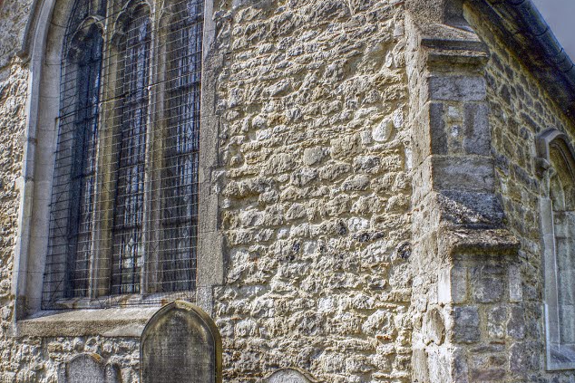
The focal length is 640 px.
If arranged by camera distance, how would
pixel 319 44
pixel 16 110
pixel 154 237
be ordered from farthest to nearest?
pixel 16 110 → pixel 154 237 → pixel 319 44

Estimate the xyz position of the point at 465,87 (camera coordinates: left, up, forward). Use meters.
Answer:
(-1.48, 0.86, 5.28)

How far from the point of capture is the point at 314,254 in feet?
20.2

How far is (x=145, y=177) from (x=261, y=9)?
250 centimetres

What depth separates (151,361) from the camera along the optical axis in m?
6.37

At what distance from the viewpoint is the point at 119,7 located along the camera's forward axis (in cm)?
922

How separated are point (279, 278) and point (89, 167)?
3.94 metres

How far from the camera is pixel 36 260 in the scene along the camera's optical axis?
351 inches

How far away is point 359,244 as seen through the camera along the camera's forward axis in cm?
586

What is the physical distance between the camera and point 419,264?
5321mm

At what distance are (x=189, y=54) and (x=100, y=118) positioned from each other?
5.57 feet

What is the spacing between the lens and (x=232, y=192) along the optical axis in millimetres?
6894

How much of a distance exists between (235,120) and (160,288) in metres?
2.21

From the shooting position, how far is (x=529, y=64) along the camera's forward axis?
7.08 meters

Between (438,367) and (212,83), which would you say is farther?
(212,83)

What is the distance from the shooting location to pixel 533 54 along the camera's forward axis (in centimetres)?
690

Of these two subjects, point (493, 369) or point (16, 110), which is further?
point (16, 110)

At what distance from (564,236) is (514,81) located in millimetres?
2469

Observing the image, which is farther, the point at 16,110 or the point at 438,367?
the point at 16,110

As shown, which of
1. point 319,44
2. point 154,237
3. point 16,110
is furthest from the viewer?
point 16,110

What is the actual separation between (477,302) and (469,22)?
107 inches

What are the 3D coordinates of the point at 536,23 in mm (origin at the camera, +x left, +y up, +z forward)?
(-2453, 1650, 6261)

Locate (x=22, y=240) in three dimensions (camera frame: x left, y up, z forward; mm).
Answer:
(3564, -672, 8887)
